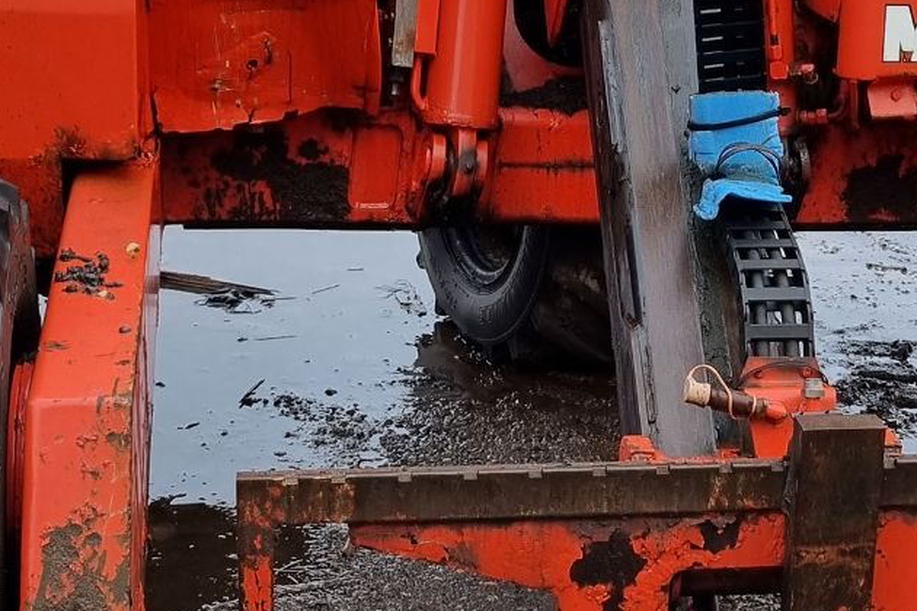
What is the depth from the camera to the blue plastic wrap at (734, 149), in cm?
348.0
